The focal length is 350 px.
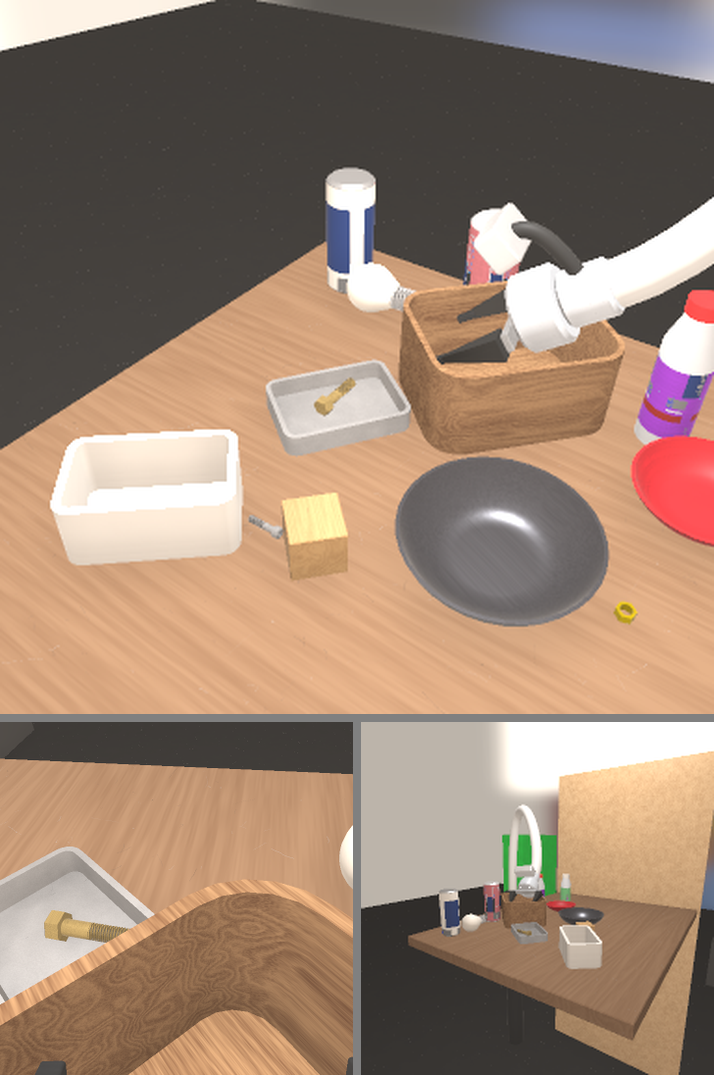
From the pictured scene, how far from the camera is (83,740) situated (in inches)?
93.37

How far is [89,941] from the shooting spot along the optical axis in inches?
7.77

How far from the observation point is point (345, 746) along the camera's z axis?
81.92 inches

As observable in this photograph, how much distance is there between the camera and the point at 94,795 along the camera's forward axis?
0.997 feet

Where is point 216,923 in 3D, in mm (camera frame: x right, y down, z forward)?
(13, 8, 113)

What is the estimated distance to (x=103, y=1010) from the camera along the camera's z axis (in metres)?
0.106

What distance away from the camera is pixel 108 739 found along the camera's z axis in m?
2.355

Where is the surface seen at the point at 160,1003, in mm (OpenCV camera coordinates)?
(-6, 37, 126)

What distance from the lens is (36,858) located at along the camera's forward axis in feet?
0.828

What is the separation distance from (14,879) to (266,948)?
158mm

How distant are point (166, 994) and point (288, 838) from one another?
16.8 centimetres

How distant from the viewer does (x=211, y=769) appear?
0.319m

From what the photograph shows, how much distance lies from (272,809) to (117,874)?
0.431ft

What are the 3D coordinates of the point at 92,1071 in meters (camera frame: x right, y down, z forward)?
(-0.030, 0.062, 0.127)

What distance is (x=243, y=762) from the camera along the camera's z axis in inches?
79.93
